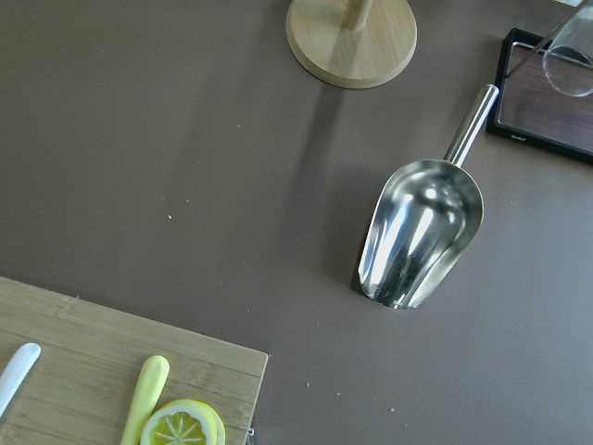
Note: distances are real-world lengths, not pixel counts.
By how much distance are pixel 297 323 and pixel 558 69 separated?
413 mm

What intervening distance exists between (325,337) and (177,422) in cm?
14.7

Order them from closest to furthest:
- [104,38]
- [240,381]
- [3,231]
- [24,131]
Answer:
[240,381] < [3,231] < [24,131] < [104,38]

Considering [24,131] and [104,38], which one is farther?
[104,38]

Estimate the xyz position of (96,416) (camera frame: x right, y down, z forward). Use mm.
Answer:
(-168, 164, 358)

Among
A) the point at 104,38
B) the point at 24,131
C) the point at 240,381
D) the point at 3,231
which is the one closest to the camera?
the point at 240,381

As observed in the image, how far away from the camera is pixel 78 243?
1.346 ft

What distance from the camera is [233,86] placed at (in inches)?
18.35

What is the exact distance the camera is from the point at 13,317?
0.373 metres

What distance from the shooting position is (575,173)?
1.544 ft

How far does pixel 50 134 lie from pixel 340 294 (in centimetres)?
33.5

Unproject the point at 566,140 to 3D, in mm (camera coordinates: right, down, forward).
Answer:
(298, -89, 474)

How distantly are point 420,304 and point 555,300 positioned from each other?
0.141 meters

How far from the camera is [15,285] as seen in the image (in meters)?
0.381

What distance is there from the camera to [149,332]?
1.243 feet

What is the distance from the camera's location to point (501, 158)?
468mm

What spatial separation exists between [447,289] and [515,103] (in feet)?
0.751

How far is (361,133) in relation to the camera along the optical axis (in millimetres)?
463

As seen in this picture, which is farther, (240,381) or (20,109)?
(20,109)

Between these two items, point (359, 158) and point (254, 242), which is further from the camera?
point (359, 158)

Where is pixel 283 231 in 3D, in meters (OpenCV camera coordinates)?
(-0.014, 0.010, 0.429)

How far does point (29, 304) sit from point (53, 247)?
0.058 metres

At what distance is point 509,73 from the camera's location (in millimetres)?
489
